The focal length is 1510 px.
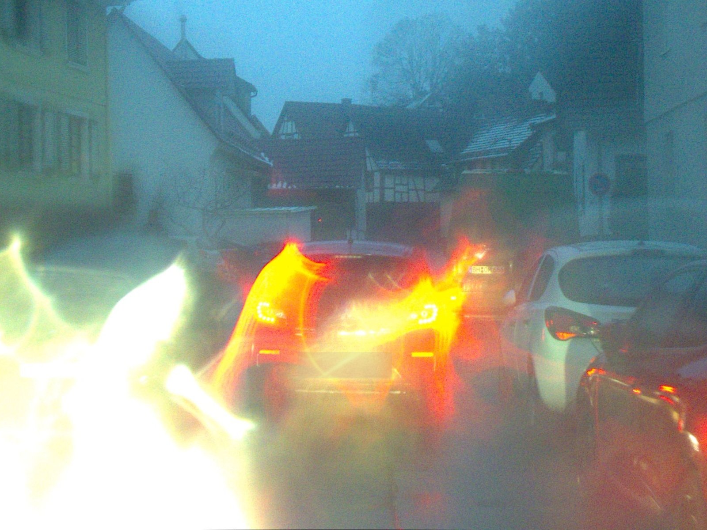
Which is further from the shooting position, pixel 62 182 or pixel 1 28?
pixel 62 182

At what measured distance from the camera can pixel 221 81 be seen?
2268 inches

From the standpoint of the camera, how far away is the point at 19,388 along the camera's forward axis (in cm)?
1303

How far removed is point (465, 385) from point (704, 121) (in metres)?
13.2

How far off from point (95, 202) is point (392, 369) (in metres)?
26.5

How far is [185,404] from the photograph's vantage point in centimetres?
1346

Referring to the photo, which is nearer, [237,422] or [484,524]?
[484,524]

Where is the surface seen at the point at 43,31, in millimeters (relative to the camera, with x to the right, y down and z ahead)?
(-7093, -5326, 34542)

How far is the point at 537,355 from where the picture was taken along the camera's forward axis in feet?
37.9

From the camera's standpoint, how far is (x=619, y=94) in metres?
38.3

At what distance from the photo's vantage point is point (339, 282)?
1164 cm

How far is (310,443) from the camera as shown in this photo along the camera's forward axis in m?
11.5

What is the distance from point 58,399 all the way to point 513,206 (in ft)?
34.1

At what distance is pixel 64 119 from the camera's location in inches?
1376

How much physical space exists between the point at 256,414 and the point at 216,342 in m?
0.64

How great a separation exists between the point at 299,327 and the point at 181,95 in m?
45.3

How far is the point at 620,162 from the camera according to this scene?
126 feet

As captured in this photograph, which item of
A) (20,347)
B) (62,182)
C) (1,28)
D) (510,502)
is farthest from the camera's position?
(62,182)

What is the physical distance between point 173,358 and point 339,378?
2192mm

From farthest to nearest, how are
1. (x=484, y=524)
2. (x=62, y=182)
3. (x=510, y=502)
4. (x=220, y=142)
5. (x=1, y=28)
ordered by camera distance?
(x=220, y=142)
(x=62, y=182)
(x=1, y=28)
(x=510, y=502)
(x=484, y=524)

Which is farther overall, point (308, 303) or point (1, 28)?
point (1, 28)

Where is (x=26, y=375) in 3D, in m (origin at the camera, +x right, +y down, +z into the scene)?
(-2.83, 0.95, 13.05)

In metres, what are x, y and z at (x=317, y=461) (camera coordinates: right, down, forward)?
(-0.27, 1.48, 11.53)
